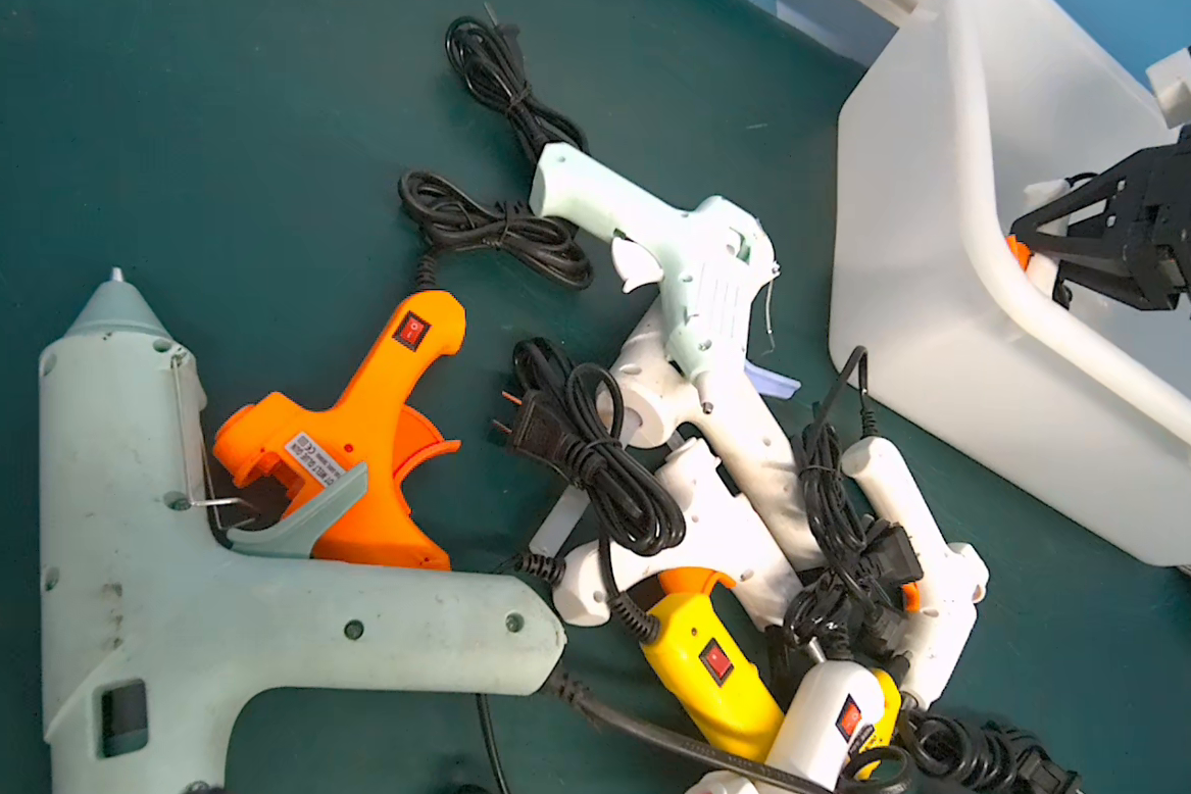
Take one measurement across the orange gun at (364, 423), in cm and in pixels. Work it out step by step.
Real span ~ 6.8 cm
Edges: (235, 413), (437, 430)
Span in the image = sqrt((437 - 235)**2 + (430 - 413)**2) = 203 px
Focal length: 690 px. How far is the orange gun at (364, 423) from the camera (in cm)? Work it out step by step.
Distance = focal length * real span / span in the image = 690 * 6.8 / 203 = 23.1 cm
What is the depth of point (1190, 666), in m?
0.460
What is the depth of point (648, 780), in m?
0.265
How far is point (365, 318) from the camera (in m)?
0.279
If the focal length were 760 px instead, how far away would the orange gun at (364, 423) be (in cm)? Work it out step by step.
Distance = focal length * real span / span in the image = 760 * 6.8 / 203 = 25.5 cm
